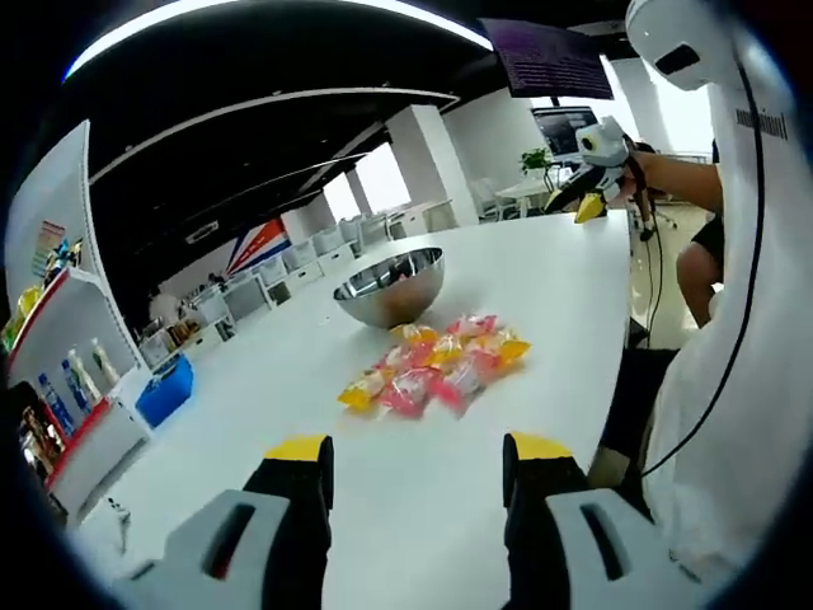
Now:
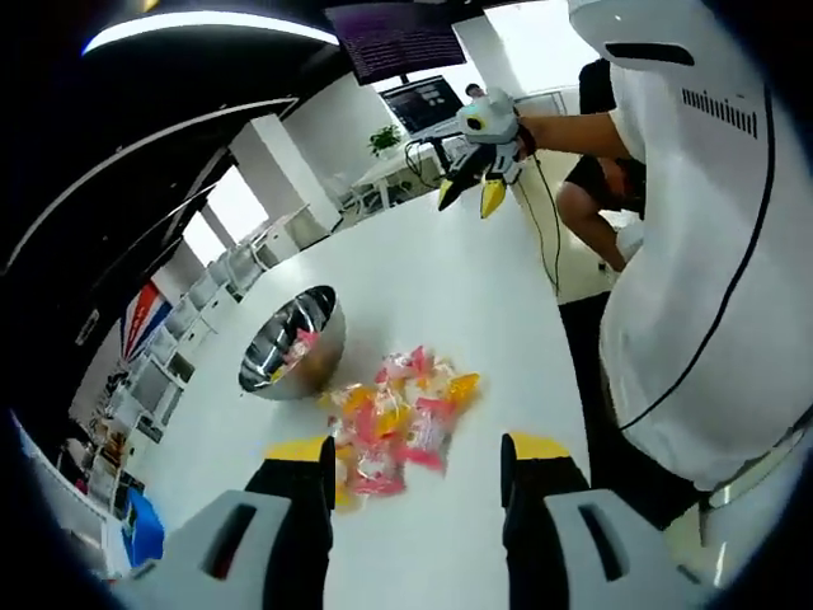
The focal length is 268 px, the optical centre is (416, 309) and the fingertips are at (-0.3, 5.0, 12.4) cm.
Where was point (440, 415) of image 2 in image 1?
[482, 364]
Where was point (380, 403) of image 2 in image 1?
[439, 343]
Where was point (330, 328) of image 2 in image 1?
[428, 277]
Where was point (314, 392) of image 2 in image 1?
[392, 326]
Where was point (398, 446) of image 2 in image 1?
[435, 380]
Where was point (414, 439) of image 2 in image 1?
[451, 375]
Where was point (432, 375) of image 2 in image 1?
[493, 336]
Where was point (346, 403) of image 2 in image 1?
[412, 336]
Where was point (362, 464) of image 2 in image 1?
[399, 379]
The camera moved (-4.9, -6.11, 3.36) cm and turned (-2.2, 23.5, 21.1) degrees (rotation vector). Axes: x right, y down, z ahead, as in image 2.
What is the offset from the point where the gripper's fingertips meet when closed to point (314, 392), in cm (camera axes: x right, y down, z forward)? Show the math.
In image 1: (392, 326)
Lens distortion: too large to triangulate
Depth by eye ≈ 34.1 cm
Right of the camera ≈ -14.2 cm
Down from the camera ≈ 11.5 cm
From the fingertips = (right, down, depth) - fingertips = (-14.2, 11.5, 34.1) - (-0.3, 5.0, 12.4) = (-13.9, 6.5, 21.7) cm
Would the fingertips close on that exact spot? no
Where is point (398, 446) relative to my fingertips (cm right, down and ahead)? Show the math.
In image 1: (435, 380)
Lens distortion: too large to triangulate
Depth by eye ≈ 23.5 cm
Right of the camera ≈ -1.8 cm
Down from the camera ≈ 13.3 cm
From the fingertips = (right, down, depth) - fingertips = (-1.8, 13.3, 23.5) - (-0.3, 5.0, 12.4) = (-1.5, 8.3, 11.1) cm
Would the fingertips close on that exact spot? no
